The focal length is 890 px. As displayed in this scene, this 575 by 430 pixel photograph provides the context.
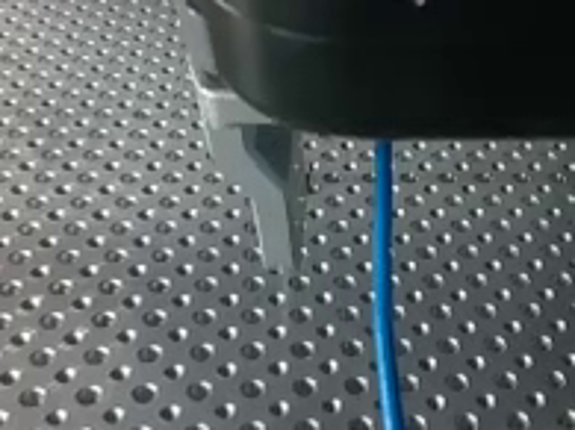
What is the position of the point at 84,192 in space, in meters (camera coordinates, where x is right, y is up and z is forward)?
(-0.097, 0.011, 0.445)

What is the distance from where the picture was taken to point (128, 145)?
0.479 meters

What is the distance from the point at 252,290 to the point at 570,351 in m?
0.139

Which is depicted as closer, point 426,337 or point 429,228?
point 426,337

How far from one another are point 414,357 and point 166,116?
216mm

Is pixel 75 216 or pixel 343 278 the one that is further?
pixel 75 216

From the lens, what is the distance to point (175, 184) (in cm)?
45.2

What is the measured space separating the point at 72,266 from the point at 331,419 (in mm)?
139

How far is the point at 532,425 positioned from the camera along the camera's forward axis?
33.2 cm

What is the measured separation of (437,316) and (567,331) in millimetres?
56

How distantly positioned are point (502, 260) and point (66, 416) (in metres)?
0.200

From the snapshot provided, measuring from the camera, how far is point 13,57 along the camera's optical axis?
55.1 centimetres

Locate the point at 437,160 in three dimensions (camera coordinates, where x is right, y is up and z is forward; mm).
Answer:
(80, 29, 472)

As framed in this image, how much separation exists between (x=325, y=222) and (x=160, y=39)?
20.9 cm

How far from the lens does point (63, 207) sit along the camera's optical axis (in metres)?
0.435

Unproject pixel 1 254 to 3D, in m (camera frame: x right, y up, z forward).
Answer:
(-0.124, -0.017, 0.408)

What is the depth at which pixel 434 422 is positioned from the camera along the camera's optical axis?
333 mm

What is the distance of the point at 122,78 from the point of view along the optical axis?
21.06 inches

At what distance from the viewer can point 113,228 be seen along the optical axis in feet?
1.395

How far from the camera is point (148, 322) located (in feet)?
1.245

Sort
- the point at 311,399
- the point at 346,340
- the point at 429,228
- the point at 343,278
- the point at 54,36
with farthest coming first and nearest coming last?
the point at 54,36 → the point at 429,228 → the point at 343,278 → the point at 346,340 → the point at 311,399

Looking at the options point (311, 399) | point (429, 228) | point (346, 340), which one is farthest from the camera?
point (429, 228)
